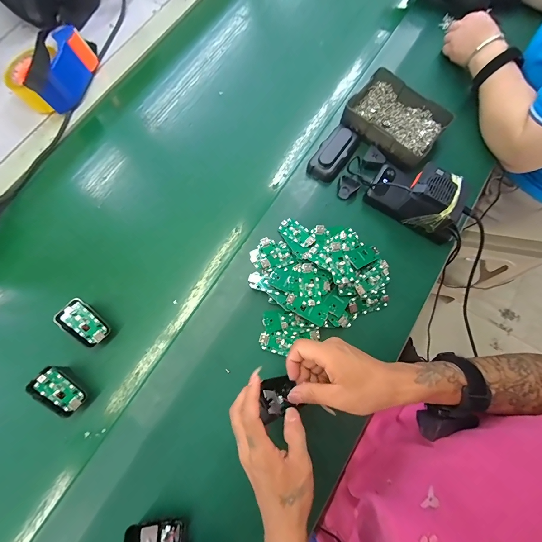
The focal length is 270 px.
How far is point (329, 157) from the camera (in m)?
0.462
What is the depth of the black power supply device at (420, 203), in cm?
43.3
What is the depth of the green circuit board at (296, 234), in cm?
44.2
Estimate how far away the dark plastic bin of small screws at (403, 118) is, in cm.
48.3
